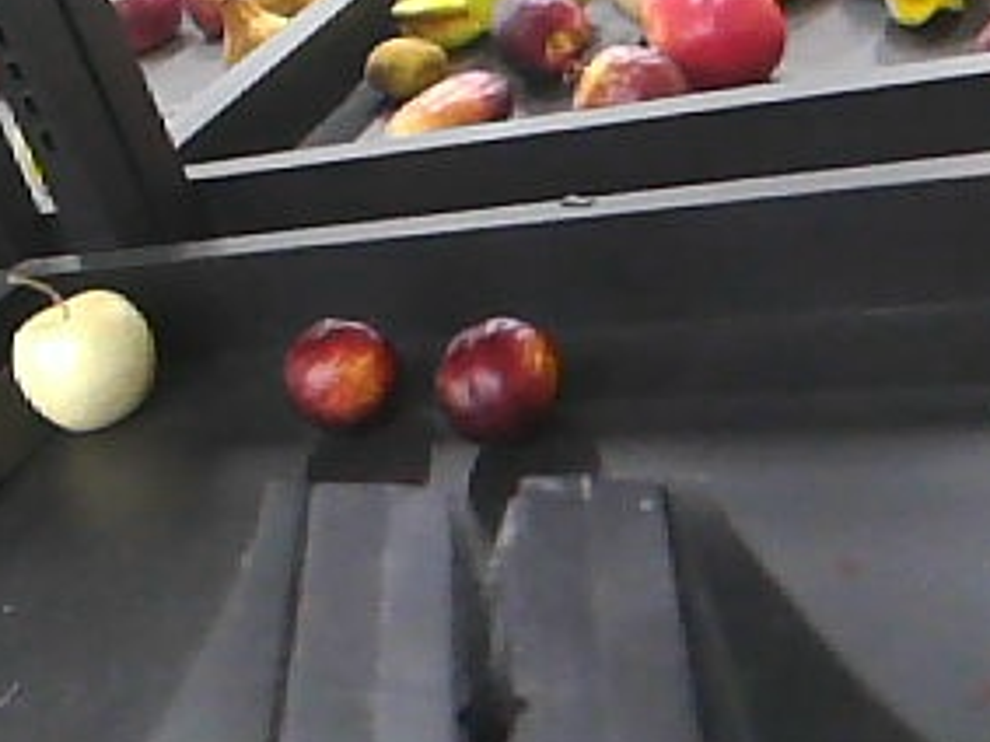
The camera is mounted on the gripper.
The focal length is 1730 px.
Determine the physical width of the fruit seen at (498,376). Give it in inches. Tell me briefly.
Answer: The true width of the fruit seen at (498,376) is 2.5 inches.
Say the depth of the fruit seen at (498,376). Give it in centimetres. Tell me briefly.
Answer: From the viewpoint of this photo, the fruit seen at (498,376) is 84.0 centimetres away.
